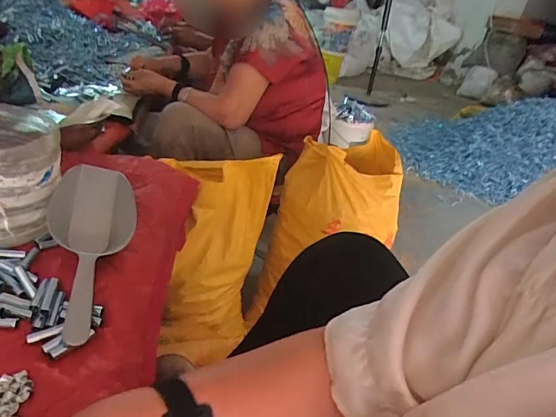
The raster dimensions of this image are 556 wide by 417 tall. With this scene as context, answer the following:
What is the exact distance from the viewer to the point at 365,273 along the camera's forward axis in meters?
0.537

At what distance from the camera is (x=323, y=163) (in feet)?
3.280

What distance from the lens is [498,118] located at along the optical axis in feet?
7.589

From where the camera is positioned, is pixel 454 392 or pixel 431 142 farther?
pixel 431 142

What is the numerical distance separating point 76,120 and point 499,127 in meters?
2.162

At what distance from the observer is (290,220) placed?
96.2cm

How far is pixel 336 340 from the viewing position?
333 mm

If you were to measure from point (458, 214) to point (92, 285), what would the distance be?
6.109ft

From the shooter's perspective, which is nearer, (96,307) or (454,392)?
(454,392)

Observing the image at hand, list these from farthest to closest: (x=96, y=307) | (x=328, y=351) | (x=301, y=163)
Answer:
(x=301, y=163)
(x=96, y=307)
(x=328, y=351)

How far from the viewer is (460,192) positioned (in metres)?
2.127

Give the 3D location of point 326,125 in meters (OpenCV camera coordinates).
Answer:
(0.215, -0.370, 1.901)

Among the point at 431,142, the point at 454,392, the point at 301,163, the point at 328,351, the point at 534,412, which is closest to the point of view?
the point at 534,412

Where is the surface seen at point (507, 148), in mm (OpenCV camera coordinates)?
(1132, -298, 2165)

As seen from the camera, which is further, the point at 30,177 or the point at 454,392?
the point at 30,177

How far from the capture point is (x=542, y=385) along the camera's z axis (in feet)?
0.658

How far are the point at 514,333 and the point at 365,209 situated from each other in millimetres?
706

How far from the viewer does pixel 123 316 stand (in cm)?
47.2

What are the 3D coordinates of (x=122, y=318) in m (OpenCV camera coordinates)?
(-0.178, 0.126, 0.469)

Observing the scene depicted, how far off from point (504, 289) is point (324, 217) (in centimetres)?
68.0

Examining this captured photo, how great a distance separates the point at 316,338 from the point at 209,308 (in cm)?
58.6

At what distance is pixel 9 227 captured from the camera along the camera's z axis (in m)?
0.491

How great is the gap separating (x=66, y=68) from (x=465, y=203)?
1.798 meters
